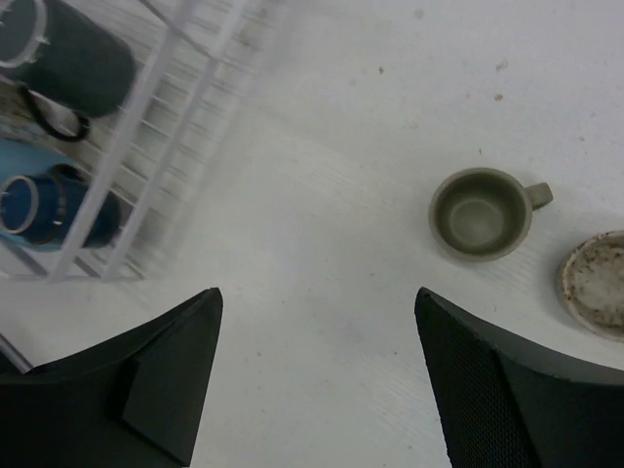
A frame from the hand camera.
- how wide would u say the tan mug at (482, 210) is
Give it in mm. No need to be exact.
= 65
